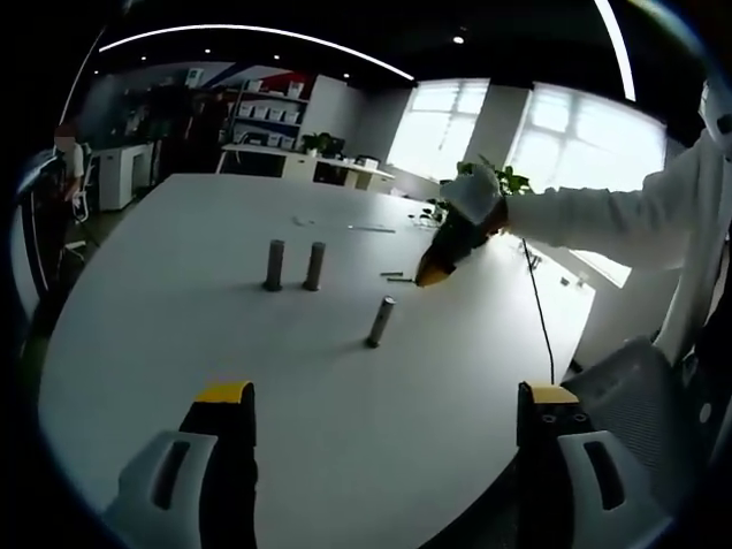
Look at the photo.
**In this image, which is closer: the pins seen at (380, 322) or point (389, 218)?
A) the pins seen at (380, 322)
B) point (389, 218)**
A)

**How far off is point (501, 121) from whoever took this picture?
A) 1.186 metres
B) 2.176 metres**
B)

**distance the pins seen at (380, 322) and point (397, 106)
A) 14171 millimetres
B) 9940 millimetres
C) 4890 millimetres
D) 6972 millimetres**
C)

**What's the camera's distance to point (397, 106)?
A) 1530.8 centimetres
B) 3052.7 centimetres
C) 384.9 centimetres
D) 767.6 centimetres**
C)

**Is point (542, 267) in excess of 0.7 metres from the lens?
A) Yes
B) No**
A)

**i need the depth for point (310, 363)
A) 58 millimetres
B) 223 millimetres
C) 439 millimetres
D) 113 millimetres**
B)

